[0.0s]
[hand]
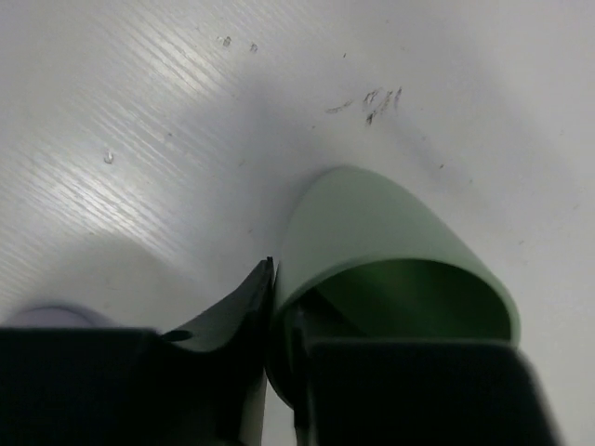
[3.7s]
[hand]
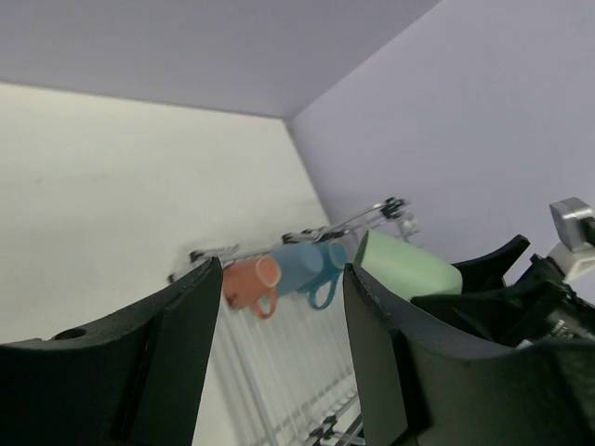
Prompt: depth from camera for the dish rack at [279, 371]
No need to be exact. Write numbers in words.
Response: sixty-three centimetres

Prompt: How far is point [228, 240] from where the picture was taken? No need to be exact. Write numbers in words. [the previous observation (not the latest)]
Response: twenty centimetres

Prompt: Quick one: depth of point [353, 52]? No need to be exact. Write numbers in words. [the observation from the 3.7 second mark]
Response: eighty centimetres

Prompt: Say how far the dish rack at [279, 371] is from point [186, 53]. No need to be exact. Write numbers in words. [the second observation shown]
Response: fifty-five centimetres

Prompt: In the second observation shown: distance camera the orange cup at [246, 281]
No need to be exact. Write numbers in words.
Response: fifty centimetres

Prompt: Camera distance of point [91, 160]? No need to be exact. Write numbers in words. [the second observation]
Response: fifty-three centimetres

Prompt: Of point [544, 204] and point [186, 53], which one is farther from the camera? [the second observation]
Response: point [544, 204]

